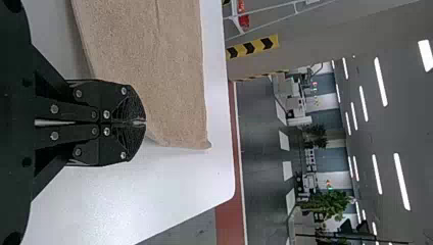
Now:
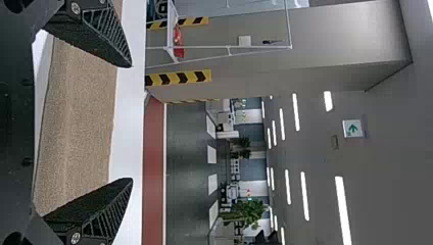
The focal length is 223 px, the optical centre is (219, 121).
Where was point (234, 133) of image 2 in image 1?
[306, 118]
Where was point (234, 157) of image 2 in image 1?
[308, 147]
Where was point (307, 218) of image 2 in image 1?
[408, 208]
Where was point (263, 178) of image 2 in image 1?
[345, 168]
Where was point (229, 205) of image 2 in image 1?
[307, 195]
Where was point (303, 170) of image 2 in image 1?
[397, 151]
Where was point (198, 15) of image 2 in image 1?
out of view
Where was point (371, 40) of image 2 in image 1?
out of view
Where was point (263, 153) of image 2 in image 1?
[342, 141]
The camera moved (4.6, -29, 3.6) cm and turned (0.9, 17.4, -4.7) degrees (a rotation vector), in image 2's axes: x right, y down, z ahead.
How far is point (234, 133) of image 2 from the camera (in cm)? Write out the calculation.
In image 1: (306, 118)
Lens distortion: small
With the camera's turn undone = (306, 118) rotated by (-0.9, -17.4, 4.7) degrees = (234, 126)
Disparity in y = 126 - 133 = -7 px, too small to triangulate
Depth ≈ 947.9 cm
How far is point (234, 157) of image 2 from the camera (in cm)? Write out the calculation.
In image 1: (308, 147)
Lens distortion: small
With the camera's turn undone = (308, 147) rotated by (-0.9, -17.4, 4.7) degrees = (234, 153)
Disparity in y = 153 - 157 = -4 px, too small to triangulate
Depth ≈ 1320.8 cm
